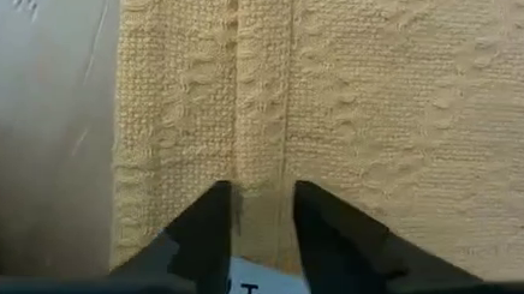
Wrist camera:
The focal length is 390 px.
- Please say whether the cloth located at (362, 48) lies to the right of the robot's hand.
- yes
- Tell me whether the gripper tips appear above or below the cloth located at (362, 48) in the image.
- below
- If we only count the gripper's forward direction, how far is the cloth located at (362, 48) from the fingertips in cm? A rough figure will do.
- approx. 1 cm
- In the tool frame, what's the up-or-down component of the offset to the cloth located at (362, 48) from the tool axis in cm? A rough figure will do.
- up 4 cm
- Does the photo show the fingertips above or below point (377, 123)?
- below
